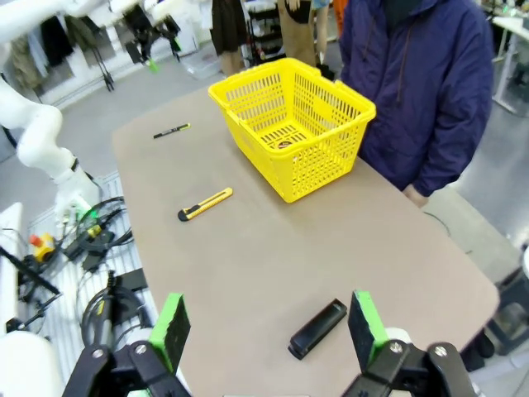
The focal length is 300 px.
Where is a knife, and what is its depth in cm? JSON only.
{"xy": [204, 204], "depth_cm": 70.7}
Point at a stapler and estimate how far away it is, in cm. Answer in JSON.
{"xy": [319, 329], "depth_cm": 45.5}
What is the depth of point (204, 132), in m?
0.920
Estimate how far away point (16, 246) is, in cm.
83.6
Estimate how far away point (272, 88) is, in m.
0.794
